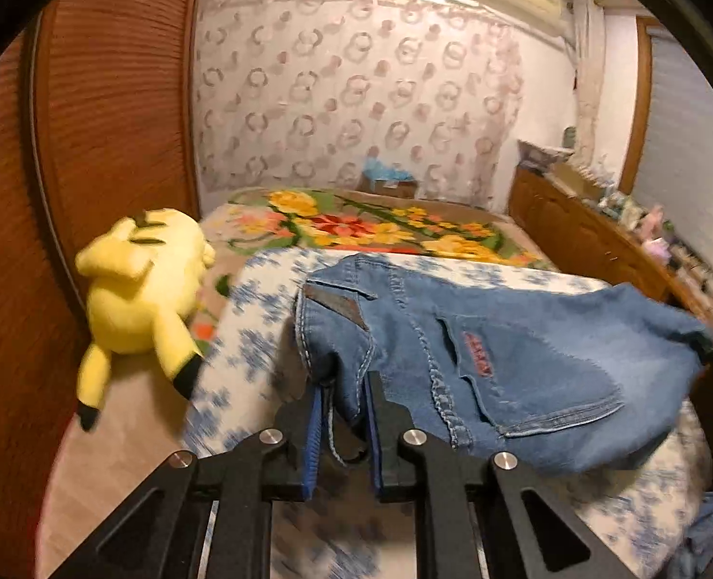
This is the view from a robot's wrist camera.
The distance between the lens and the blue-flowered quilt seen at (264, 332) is 26.7 cm.
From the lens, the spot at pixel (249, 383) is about 22.0 cm away.
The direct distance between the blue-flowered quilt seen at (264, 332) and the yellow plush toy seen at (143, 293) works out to 28.1 cm.
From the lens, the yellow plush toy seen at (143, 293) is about 38.7 cm away.
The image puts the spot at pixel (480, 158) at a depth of 185.1 cm.
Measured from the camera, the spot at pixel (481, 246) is 109.3 cm away.
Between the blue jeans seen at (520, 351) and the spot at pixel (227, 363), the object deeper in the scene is the spot at pixel (227, 363).
